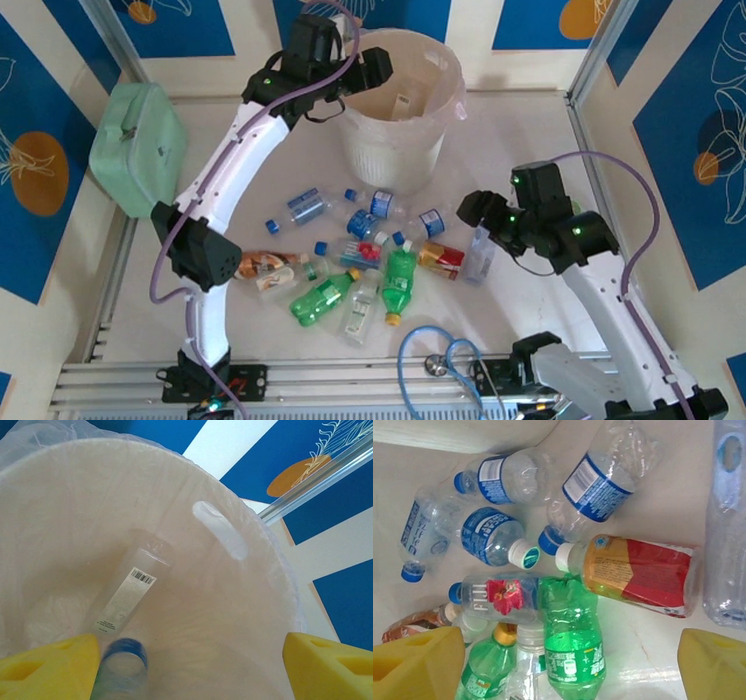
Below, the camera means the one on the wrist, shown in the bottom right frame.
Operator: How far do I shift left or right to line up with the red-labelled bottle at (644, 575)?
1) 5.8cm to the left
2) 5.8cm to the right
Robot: 2) 5.8cm to the right
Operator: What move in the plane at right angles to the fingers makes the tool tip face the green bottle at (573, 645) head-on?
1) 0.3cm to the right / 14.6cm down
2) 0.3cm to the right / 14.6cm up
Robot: 1) 0.3cm to the right / 14.6cm down
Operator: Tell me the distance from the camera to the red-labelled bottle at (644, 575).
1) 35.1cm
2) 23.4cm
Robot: 2) 23.4cm
